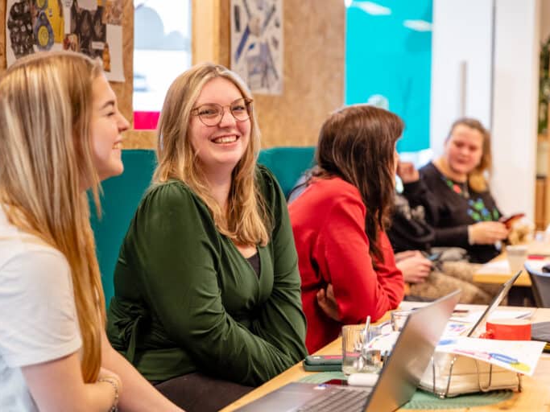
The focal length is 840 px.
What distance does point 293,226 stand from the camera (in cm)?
290

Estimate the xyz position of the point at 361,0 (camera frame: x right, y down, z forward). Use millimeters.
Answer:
(685, -1636, 6692)

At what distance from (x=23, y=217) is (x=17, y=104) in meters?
0.20

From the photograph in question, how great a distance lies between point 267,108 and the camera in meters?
4.66

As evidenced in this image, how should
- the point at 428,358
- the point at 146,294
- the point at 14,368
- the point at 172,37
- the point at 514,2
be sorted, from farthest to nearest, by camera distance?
the point at 514,2 > the point at 172,37 > the point at 146,294 > the point at 428,358 > the point at 14,368

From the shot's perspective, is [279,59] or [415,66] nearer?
[279,59]

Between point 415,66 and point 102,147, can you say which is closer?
point 102,147

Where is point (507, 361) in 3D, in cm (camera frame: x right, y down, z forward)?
(48, 32, 172)

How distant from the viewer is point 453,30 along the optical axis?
267 inches

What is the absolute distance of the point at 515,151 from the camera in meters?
6.77

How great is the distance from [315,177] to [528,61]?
168 inches

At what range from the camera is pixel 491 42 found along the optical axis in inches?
265

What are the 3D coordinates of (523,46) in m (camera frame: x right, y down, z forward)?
(1.98, -1.27, 6.67)

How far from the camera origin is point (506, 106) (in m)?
6.75

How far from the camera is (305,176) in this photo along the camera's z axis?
10.2ft

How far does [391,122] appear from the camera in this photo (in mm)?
3008

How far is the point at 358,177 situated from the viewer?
2.99 metres

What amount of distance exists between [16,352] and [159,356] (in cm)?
89

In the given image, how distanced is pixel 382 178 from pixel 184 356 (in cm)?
108

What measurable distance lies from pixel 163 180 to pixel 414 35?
498 cm

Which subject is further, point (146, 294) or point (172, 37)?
point (172, 37)

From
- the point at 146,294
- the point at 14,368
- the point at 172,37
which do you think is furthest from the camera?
the point at 172,37

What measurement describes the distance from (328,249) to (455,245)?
2475mm
